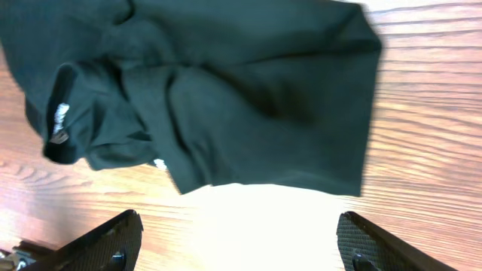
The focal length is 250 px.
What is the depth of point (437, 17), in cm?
17.4
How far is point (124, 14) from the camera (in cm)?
22.6
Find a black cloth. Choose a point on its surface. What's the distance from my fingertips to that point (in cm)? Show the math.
Where the fingertips would meet: at (238, 224), depth ≈ 9.5 cm
Black cloth: at (218, 86), depth ≈ 18.8 cm
Ahead = object depth - fingertip depth = 18.8 - 9.5 = 9.3 cm
Right of the fingertips ≈ -1.5 cm
Down from the fingertips ≈ -7.2 cm
Total distance = √(ahead² + right² + down²) = √(9.3² + (-1.5)² + (-7.2)²) = 11.9 cm
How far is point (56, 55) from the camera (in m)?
0.232
